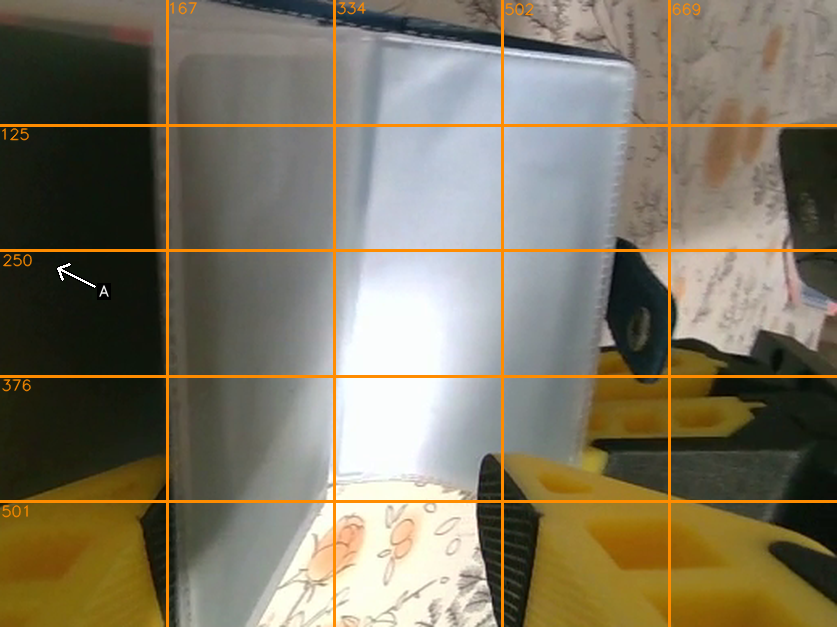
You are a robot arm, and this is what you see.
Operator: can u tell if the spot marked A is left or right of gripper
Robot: left
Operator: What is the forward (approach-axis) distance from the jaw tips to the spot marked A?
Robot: 0.3 inches
